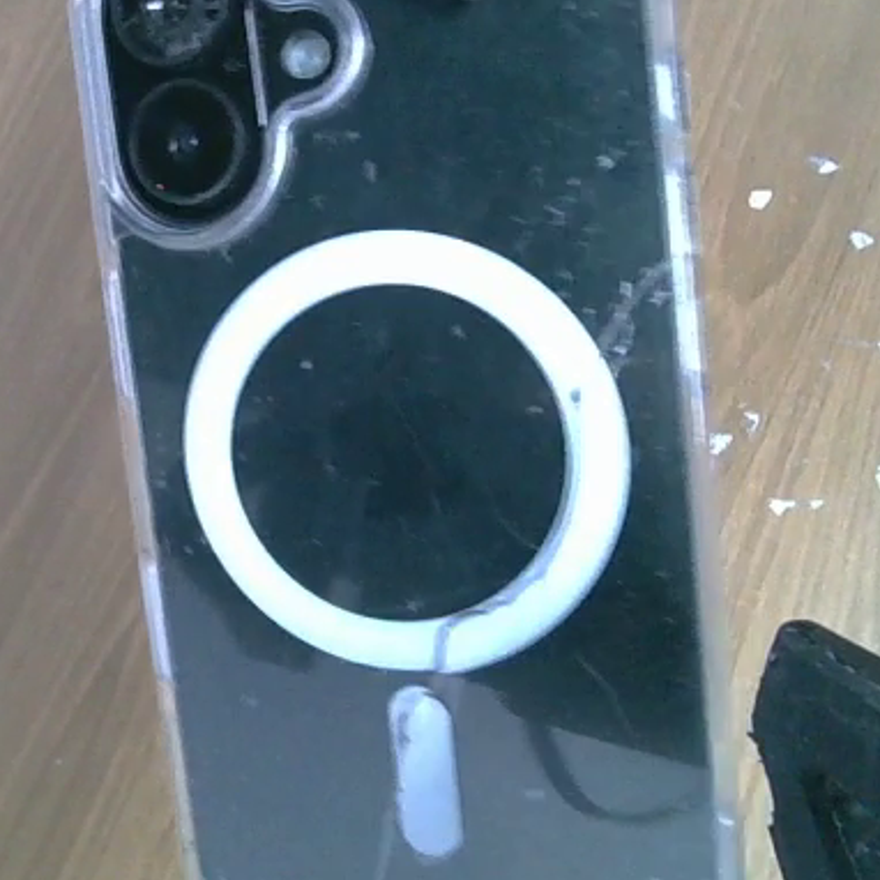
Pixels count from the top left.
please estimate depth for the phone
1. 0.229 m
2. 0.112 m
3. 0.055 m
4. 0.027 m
2
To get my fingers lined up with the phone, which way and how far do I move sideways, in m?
0.009 m right
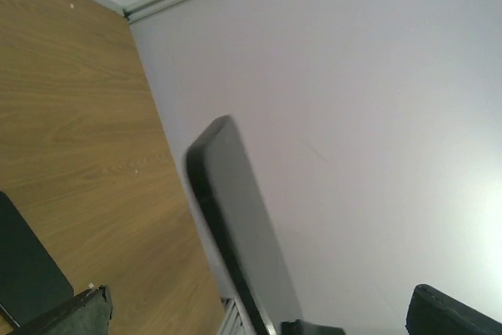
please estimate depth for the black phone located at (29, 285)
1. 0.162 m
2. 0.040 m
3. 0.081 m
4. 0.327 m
4
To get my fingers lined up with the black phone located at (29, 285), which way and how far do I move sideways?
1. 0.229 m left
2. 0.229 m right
1
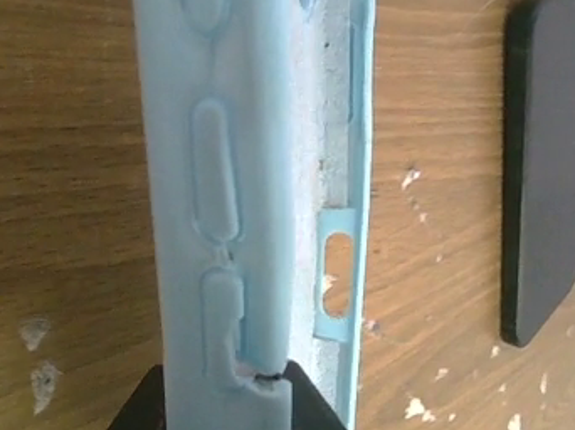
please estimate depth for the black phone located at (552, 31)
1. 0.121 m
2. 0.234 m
2
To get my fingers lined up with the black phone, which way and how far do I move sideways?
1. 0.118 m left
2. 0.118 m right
2
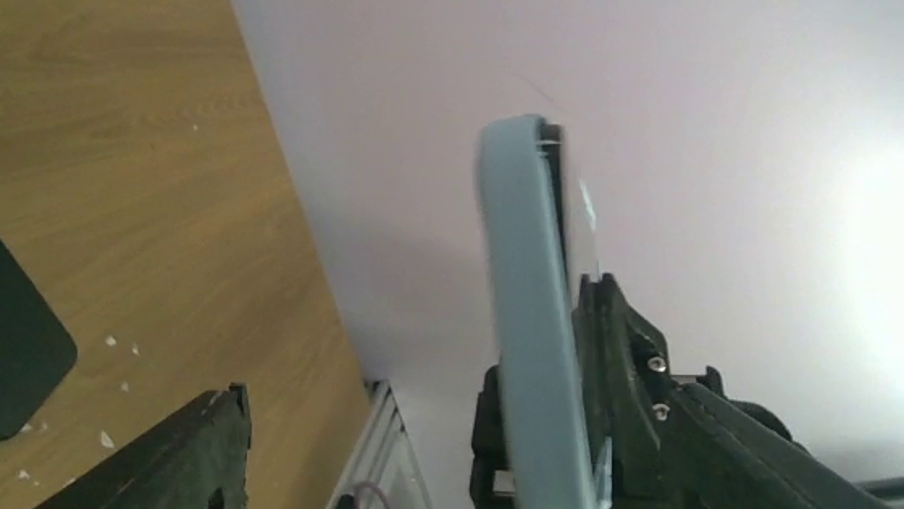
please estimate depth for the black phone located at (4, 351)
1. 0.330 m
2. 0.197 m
1
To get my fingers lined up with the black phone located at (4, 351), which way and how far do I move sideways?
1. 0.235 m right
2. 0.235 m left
2
